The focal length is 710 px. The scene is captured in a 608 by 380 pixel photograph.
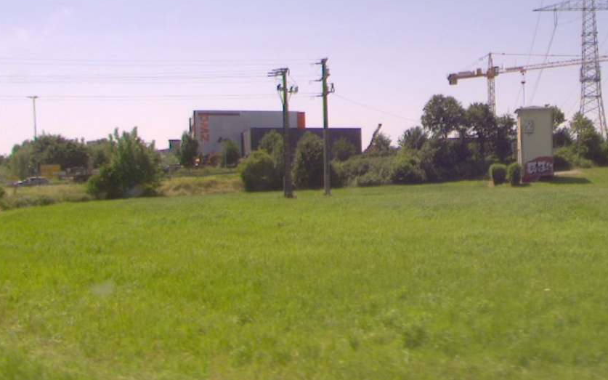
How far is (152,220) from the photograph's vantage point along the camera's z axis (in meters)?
42.9

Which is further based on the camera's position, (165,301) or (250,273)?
(250,273)

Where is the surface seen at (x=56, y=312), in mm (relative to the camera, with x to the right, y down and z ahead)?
(-4728, 2302, 15477)

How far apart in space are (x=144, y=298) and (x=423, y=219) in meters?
22.9

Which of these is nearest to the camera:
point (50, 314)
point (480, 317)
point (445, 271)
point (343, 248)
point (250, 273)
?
point (480, 317)

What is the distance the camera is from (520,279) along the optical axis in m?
15.7

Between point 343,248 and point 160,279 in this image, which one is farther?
point 343,248

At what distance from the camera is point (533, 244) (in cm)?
2296

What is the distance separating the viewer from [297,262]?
2129 centimetres

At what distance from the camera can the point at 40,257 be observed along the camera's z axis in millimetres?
26695

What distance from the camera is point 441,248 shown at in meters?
22.6

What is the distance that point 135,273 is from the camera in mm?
19754

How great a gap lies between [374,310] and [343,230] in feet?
61.2

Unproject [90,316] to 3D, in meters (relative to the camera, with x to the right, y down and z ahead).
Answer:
(-3.93, 2.31, 14.83)

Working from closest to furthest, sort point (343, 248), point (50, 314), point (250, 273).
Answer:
1. point (50, 314)
2. point (250, 273)
3. point (343, 248)

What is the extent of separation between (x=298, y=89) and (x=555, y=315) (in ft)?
234

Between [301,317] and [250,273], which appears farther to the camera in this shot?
[250,273]

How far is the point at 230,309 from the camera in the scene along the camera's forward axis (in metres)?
14.9

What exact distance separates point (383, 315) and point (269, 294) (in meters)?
4.06

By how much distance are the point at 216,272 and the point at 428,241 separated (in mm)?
7660

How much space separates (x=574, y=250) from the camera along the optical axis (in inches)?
772

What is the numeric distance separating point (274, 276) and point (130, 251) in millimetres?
10137

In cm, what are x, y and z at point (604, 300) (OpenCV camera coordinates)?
(550, 197, 1238)
